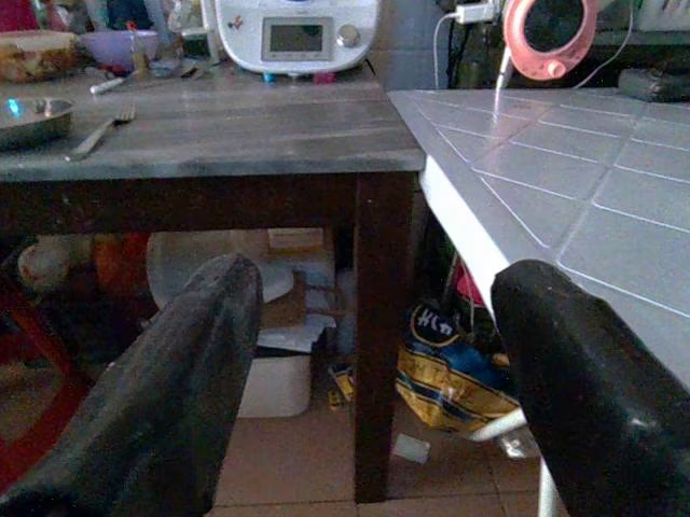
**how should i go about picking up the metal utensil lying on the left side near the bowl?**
grip it by the handle end that points toward the table edge and lift it gently so it doesn't knock the bowl.

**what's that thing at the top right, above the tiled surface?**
a pink round fan or mirror-like device on a stand

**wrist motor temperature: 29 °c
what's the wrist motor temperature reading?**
29 °c

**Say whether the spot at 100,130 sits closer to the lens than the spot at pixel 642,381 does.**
nope

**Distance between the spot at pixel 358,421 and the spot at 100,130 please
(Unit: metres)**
Approximately 0.544 m.

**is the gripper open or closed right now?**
it's open, with a wide gap between the two black fingers.

